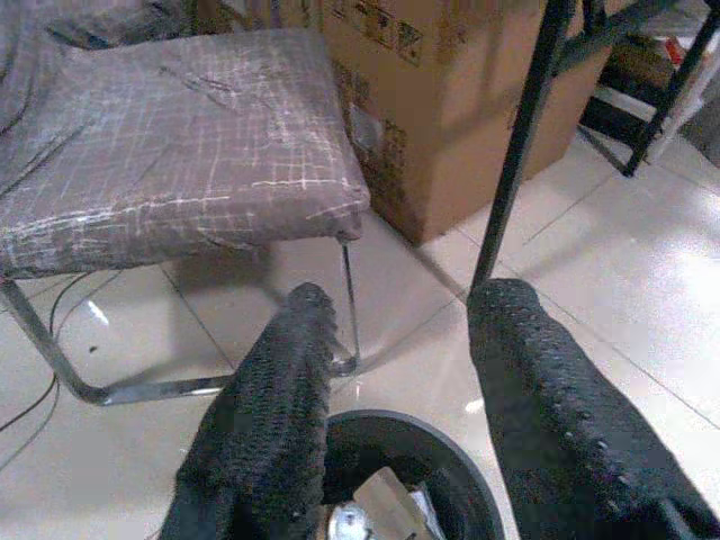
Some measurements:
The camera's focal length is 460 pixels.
Query: nearer the camera? point <270, 282> or point <102, 515>
Result: Point <102, 515> is closer.
Query: Using depth, how far is point <311, 183> from point <270, 282>?
Result: About 47.6 cm, straight-line.
Query: What's the as-the-crow-flies distance from point <270, 79> to point <102, 515>?
Result: Around 67.7 cm.
